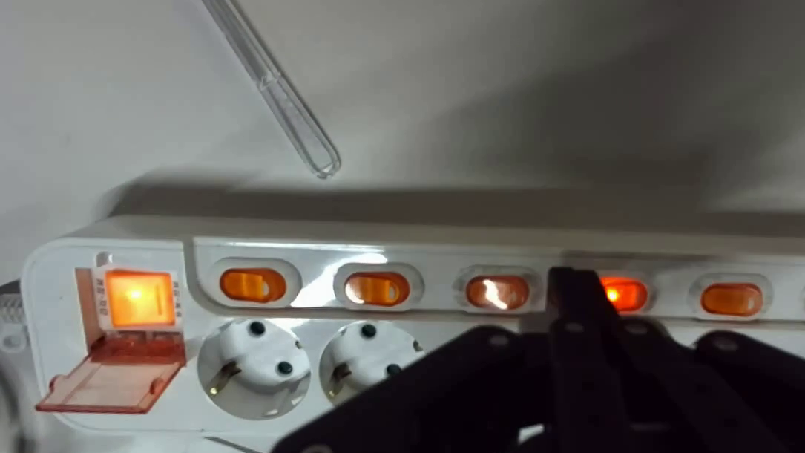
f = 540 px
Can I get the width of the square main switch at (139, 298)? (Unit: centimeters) Around 2.3 centimeters, I'd say.
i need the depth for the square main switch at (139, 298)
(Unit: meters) 0.186 meters, roughly.
